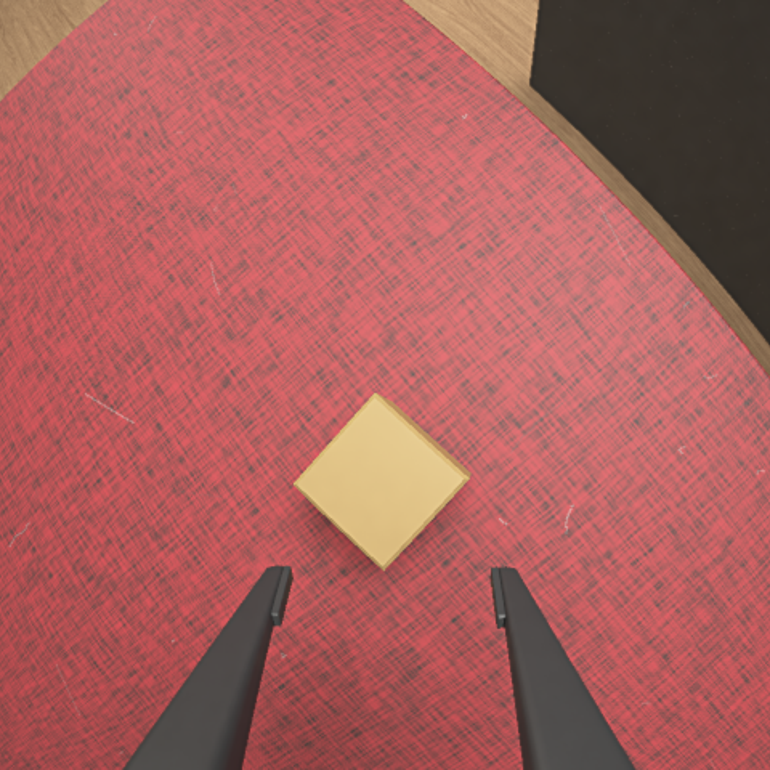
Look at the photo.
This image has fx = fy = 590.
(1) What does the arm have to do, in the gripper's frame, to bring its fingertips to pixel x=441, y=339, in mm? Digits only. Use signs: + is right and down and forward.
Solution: (17, -10, 147)
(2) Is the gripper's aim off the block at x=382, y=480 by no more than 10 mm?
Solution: no
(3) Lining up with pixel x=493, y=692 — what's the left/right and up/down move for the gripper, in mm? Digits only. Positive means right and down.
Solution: (39, 136)
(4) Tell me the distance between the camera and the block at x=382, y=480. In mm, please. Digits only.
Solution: 222
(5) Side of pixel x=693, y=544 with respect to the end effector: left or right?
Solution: right
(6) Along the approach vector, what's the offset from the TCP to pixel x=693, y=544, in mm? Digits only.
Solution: 88
